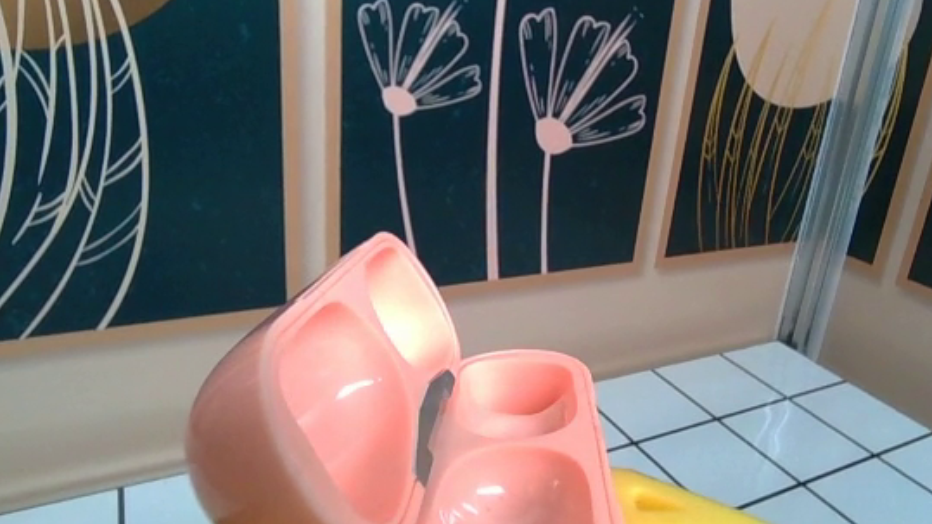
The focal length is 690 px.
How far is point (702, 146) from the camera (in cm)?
70.3
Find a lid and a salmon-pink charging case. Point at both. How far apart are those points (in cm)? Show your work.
Lid: at (306, 369), depth: about 6.7 cm
Salmon-pink charging case: at (491, 523), depth: about 7.0 cm
Gap across the image: about 2.4 cm
Depth gap = 7.0 - 6.7 = 0.3 cm
Distance = sqrt(gap across the image^2 + depth gap^2) = sqrt(2.4^2 + 0.3^2) = 2.4 cm
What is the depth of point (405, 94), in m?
0.537
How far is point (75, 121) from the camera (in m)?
0.439
